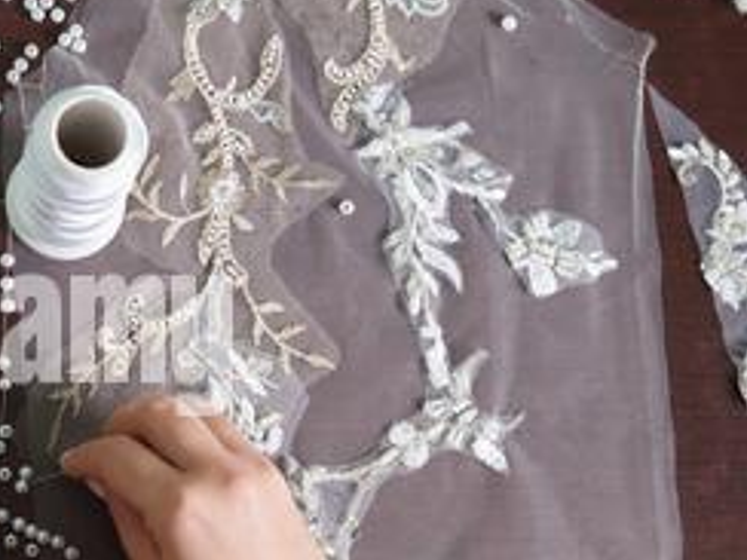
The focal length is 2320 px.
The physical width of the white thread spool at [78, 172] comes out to 4.4 centimeters.
